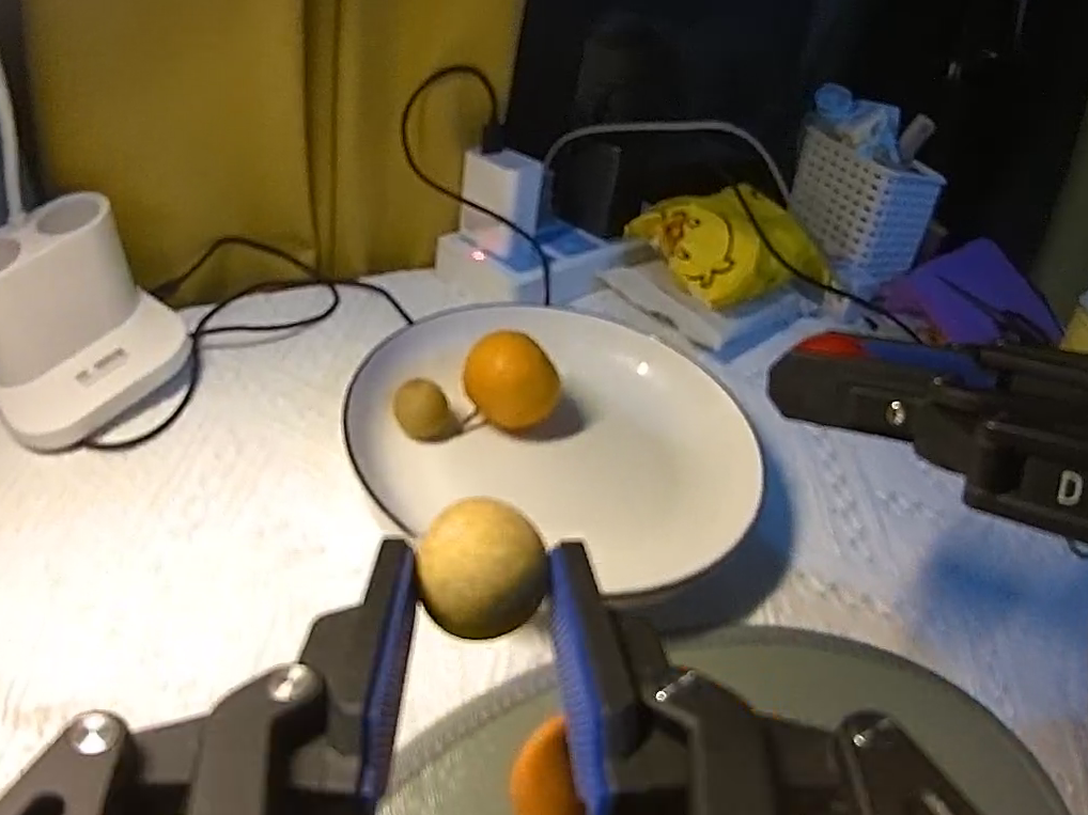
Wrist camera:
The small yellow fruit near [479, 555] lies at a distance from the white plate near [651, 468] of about 18.8 cm.
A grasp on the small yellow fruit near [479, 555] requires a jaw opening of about 2.3 cm.
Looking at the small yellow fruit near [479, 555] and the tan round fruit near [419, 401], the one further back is the tan round fruit.
